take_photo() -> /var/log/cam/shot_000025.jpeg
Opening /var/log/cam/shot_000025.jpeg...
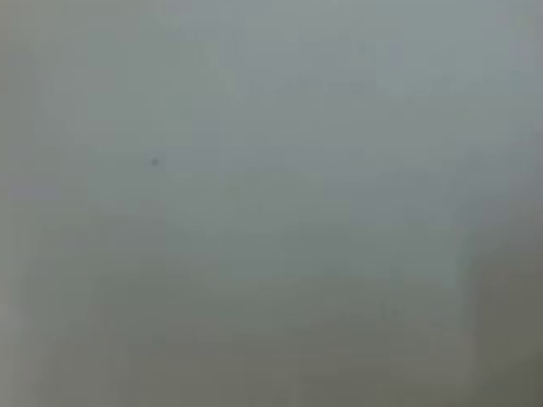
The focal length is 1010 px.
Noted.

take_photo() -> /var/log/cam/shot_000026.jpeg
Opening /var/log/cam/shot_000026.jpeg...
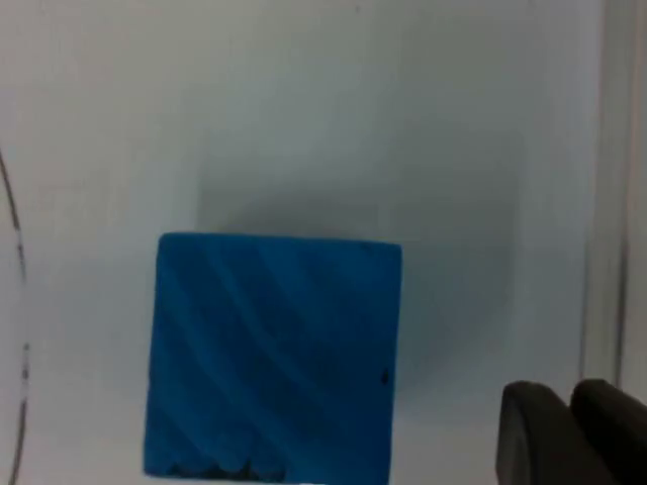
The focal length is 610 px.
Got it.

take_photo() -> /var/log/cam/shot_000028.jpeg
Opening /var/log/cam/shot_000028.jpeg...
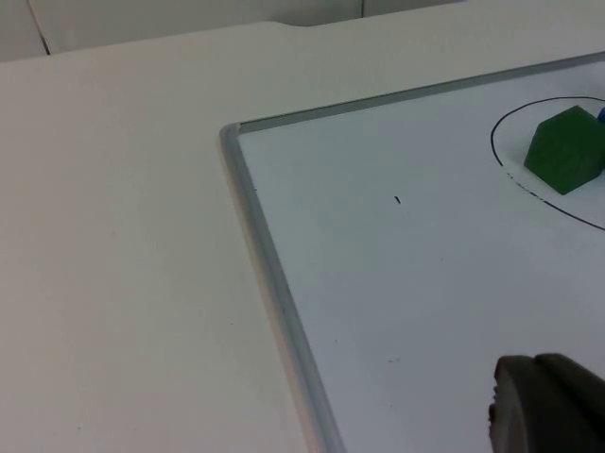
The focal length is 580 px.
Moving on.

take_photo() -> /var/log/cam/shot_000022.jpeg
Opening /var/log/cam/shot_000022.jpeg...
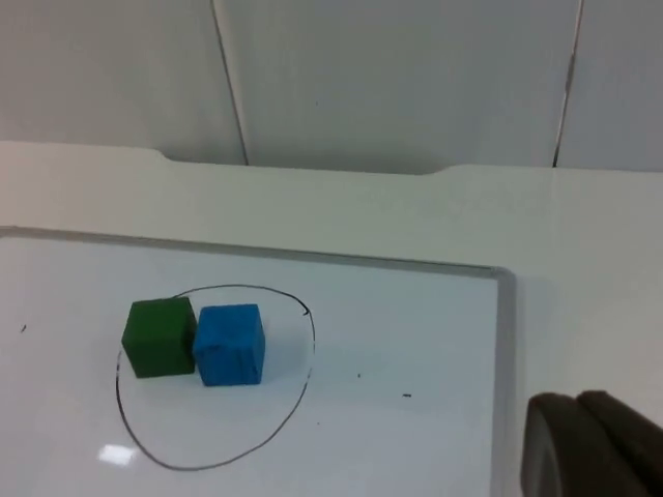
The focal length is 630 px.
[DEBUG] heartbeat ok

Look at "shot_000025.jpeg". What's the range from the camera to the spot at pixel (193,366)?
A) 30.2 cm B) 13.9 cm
B
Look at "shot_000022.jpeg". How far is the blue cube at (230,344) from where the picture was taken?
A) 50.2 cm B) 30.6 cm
A
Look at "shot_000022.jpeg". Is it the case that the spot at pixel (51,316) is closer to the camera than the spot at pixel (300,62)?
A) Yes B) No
A
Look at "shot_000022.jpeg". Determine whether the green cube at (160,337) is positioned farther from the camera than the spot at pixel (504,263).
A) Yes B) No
B
